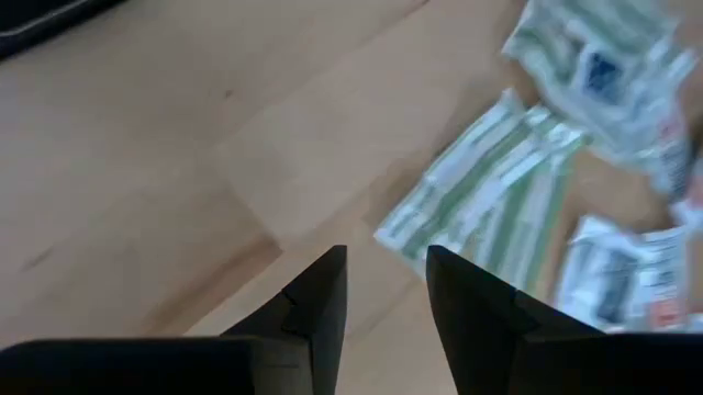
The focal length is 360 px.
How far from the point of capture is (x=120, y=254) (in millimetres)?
105

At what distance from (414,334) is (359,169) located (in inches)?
2.69

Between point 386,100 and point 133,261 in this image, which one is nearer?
point 133,261

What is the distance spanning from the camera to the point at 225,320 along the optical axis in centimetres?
11.6

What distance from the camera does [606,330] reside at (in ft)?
0.566

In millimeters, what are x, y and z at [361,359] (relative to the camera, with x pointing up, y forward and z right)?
(-61, 133, 1)

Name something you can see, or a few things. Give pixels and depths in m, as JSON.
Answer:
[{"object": "green-striped packet", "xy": [483, 191], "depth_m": 0.150}]

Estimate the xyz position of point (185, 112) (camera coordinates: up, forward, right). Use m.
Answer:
(0.027, 0.112, -0.055)

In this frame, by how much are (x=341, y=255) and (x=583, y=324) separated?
0.190 feet

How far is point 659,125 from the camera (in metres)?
0.184

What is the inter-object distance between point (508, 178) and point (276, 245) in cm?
10.1

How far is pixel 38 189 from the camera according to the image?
9.8cm

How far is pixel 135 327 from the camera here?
107 mm

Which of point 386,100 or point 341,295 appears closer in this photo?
point 341,295

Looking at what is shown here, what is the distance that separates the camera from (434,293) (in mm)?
96

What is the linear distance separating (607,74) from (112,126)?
0.676 ft

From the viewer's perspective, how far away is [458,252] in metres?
0.146

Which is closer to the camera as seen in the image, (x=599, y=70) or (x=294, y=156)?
(x=294, y=156)
